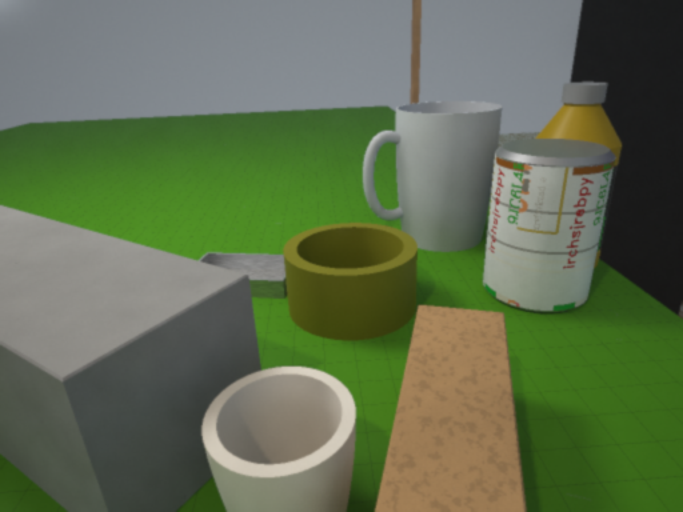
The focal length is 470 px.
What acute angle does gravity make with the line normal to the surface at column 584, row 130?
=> 56 degrees
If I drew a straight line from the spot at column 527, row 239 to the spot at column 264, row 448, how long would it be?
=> 21.1 cm
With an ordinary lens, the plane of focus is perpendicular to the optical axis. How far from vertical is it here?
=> 24 degrees
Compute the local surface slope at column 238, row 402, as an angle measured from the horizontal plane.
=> 87 degrees
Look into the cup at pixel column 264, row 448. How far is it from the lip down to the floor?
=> 4.9 cm
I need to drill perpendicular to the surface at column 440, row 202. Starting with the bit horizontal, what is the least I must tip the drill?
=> 4 degrees
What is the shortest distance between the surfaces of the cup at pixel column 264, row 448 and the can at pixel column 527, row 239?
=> 18.3 cm
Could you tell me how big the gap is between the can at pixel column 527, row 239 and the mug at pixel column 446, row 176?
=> 4.5 cm
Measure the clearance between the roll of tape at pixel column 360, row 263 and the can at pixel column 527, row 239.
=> 5.5 cm
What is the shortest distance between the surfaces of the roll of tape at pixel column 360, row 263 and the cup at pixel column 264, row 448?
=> 10.0 cm
